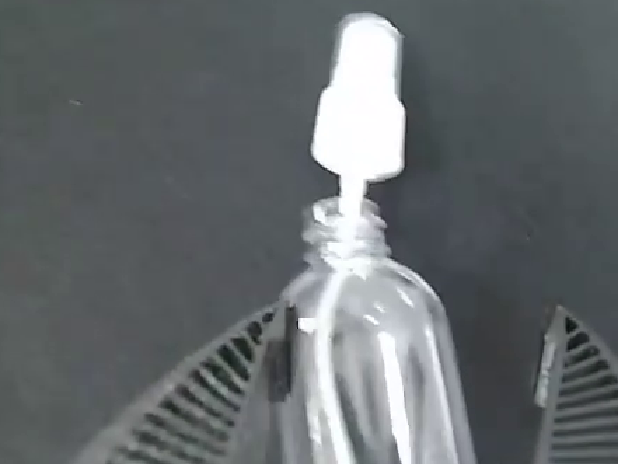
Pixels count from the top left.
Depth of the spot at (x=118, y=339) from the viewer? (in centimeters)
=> 17.8 centimeters
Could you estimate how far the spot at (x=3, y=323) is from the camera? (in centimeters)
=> 17.8 centimeters
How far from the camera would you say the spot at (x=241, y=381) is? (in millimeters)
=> 107 millimeters
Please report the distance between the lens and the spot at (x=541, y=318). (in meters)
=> 0.174 meters
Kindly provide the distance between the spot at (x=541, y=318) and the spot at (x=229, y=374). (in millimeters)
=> 102 millimeters
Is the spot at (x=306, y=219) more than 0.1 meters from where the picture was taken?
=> yes
